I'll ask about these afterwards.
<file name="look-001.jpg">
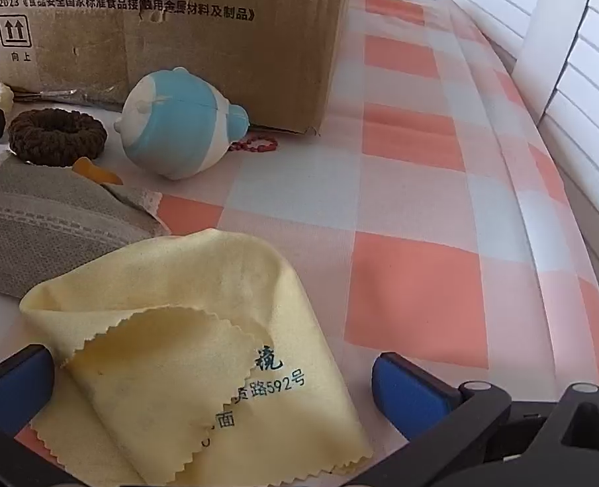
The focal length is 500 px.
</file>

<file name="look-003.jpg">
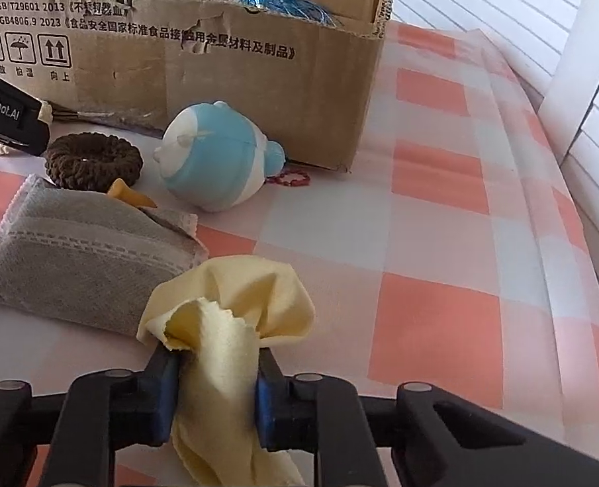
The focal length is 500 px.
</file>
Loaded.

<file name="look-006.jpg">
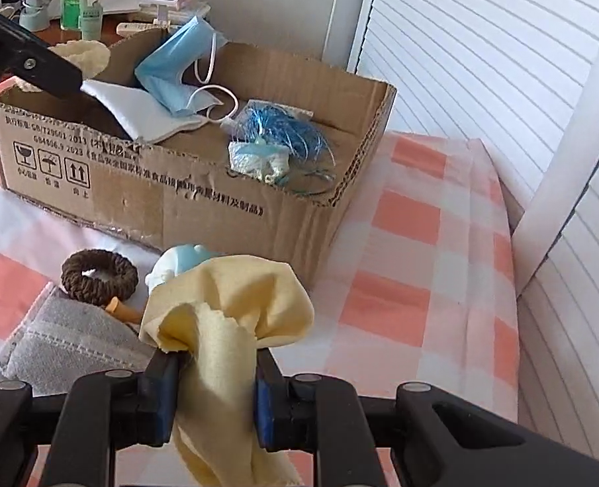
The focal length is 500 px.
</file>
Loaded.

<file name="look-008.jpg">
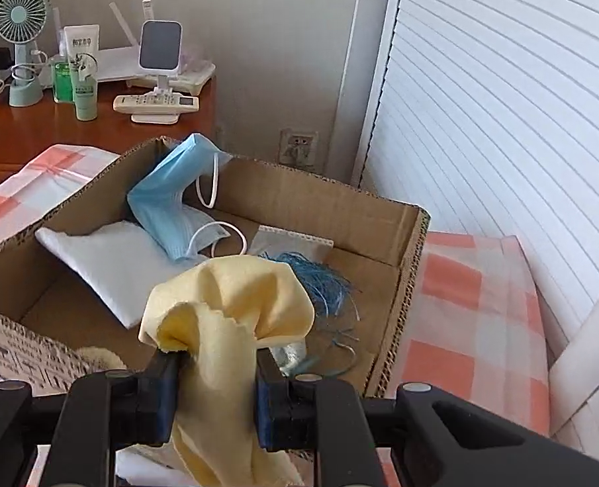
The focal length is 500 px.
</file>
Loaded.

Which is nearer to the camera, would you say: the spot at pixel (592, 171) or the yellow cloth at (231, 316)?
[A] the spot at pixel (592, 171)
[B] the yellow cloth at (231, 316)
B
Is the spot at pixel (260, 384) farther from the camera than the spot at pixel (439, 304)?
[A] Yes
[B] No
B
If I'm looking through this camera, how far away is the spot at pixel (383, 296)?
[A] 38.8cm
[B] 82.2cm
A
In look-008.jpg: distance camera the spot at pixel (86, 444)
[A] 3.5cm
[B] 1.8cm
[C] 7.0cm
C
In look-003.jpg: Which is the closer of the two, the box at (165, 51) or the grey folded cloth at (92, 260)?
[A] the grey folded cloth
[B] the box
A
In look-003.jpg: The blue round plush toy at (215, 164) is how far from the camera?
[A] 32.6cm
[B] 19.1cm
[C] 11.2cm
B
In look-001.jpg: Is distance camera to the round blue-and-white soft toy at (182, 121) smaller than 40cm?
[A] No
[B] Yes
B
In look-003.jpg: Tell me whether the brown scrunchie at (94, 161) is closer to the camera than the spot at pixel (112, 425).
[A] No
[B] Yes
A
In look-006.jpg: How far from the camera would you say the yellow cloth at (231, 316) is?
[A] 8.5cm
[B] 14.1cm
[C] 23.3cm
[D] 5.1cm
B
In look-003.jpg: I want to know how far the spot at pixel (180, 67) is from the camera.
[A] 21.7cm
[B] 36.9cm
A
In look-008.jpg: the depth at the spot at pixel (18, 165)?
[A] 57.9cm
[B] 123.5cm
A
